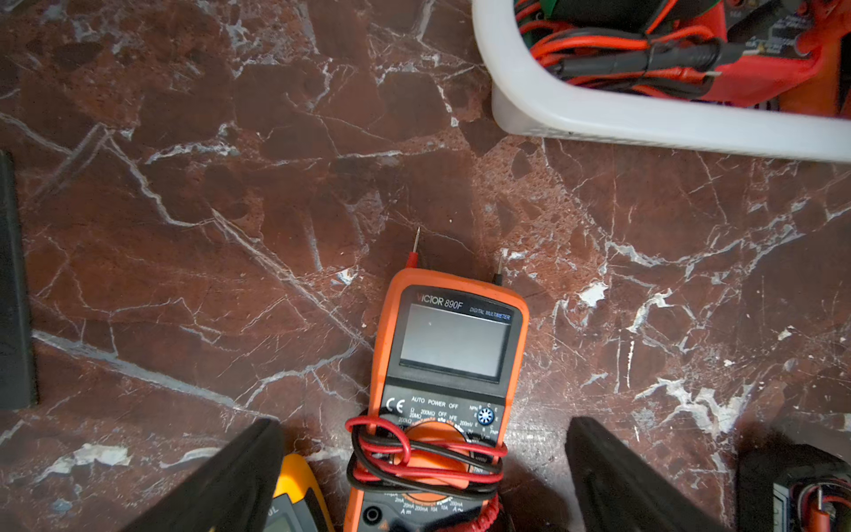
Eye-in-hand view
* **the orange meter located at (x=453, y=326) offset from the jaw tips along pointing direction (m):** 0.067
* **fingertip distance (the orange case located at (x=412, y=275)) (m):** 0.077
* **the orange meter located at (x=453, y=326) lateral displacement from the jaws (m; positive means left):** -0.016
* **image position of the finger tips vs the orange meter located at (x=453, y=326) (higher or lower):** lower
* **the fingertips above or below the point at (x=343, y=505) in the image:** above
